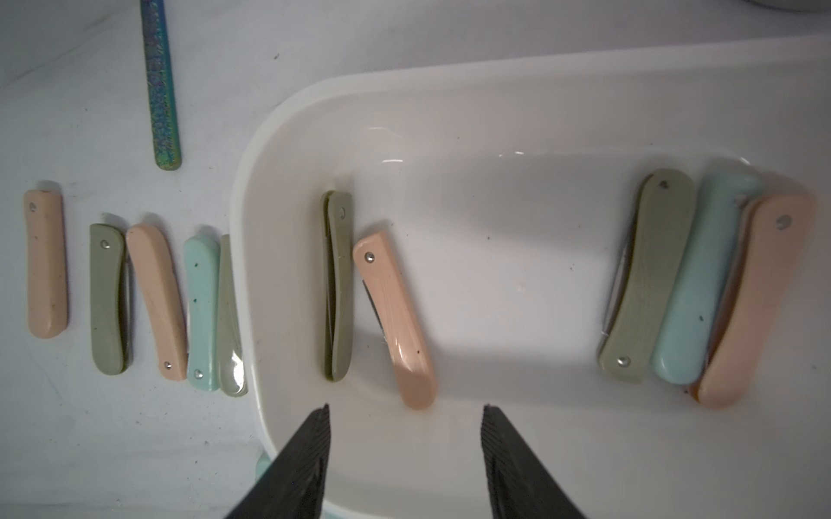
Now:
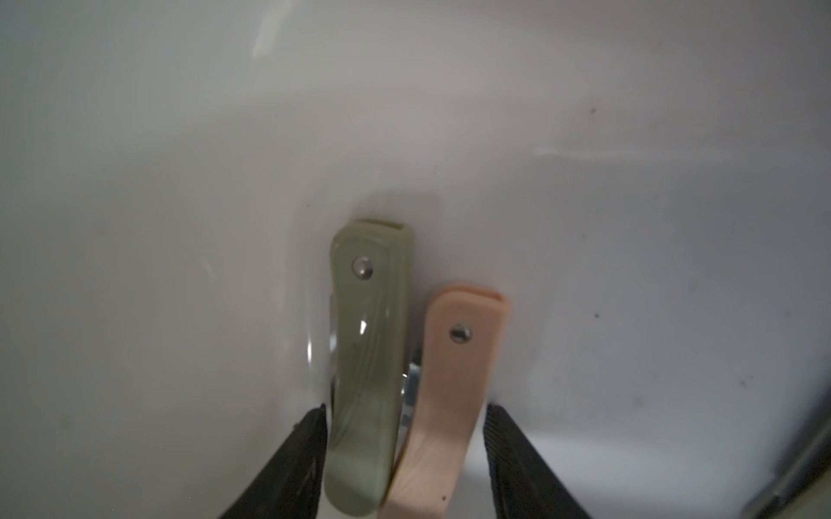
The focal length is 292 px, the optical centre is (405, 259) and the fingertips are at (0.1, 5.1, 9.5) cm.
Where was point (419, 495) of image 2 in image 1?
[405, 354]
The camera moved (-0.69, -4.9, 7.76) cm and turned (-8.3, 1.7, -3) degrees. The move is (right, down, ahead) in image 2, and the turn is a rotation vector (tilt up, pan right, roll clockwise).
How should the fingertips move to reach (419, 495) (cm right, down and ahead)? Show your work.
Same point in image 1: (405, 354)
Lens distortion: small
Corrected for the turn = (405, 354) rotated by (8.3, -1.7, 3) degrees = (393, 309)
Shift in y = 309 − 495 = -186 px
Pixels from centre = 309 − 259 = 50 px
Depth = (focal length × move down − pixels from centre × move ahead) / shift = (292 × (-4.9) − 50 × 7.76) / (-186) = (-1430.8 − 388) / (-186) = -1818.8 / (-186) = 9.8 cm
Right of the camera ≈ 0.5 cm
Down from the camera ≈ 7.4 cm
From the fingertips = (right, down, depth) − fingertips = (0.5, 7.4, 9.8) − (0.1, 5.1, 9.5) = (0.4, 2.3, 0.3) cm
Is that point where the fingertips would close? no
